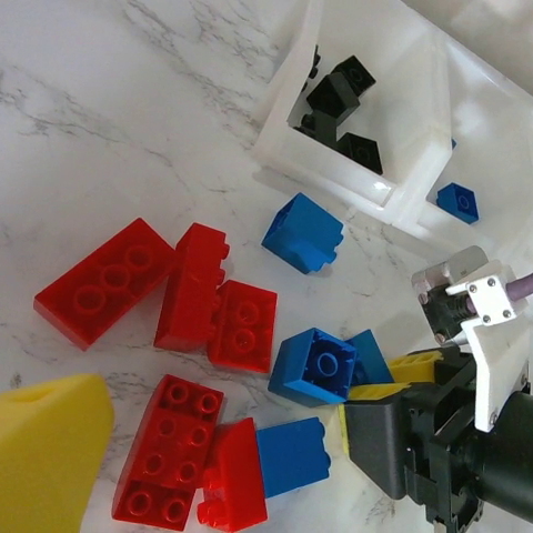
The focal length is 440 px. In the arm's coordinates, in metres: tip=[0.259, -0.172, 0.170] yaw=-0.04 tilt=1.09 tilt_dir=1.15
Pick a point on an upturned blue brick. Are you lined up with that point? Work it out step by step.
Upturned blue brick: at (318, 368)
Going straight down, the gripper lands at: (153, 435)
Error right in the picture ≈ 0.076 m
Error up in the picture ≈ 0.038 m
Picture right, in the arm's axes = (cos(yaw), sin(yaw)) = (cos(-0.04), sin(-0.04)) = (0.999, -0.040)
Picture up, in the arm's axes = (-sin(yaw), cos(yaw)) = (0.040, 0.999)
Move = error right × picture right + error up × picture up = 0.076 × (0.999, -0.040) + 0.038 × (0.040, 0.999) = (0.077, 0.035) m
Target = tip + move = (0.259, -0.172) + (0.077, 0.035) = (0.336, -0.137) m
Distance to move = √(0.077² + 0.035²) = 0.085 m
Lined up (within 0.02 m)? 0.085 ≥ 0.02, so no
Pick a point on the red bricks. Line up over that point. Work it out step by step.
Red bricks: at (210, 305)
Going straight down, the gripper lands at: (153, 435)
Error right in the picture ≈ 0.015 m
Error up in the picture ≈ 0.063 m
Picture right, in the arm's axes = (cos(yaw), sin(yaw)) = (cos(-0.04), sin(-0.04)) = (0.999, -0.040)
Picture up, in the arm's axes = (-sin(yaw), cos(yaw)) = (0.040, 0.999)
Move = error right × picture right + error up × picture up = 0.015 × (0.999, -0.040) + 0.063 × (0.040, 0.999) = (0.018, 0.062) m
Target = tip + move = (0.259, -0.172) + (0.018, 0.062) = (0.277, -0.110) m
Distance to move = √(0.018² + 0.062²) = 0.065 m
Lined up to begin with (within 0.02 m)? 0.065 ≥ 0.02, so no
